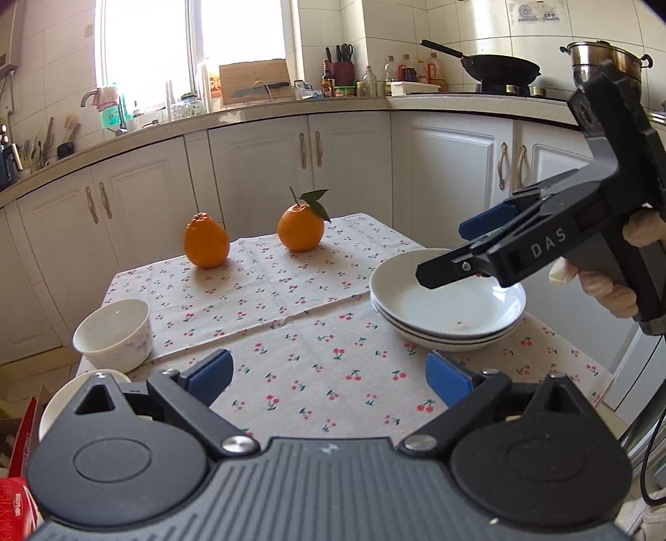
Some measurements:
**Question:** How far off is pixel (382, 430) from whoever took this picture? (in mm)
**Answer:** 231 mm

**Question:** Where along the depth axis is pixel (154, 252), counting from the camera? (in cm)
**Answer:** 106.5 cm

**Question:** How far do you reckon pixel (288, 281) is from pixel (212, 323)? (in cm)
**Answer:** 13.4 cm

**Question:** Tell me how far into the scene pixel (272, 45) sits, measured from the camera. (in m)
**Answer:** 1.337 m

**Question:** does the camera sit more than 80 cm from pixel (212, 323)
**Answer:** no

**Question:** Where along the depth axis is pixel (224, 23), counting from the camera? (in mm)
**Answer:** 1176 mm

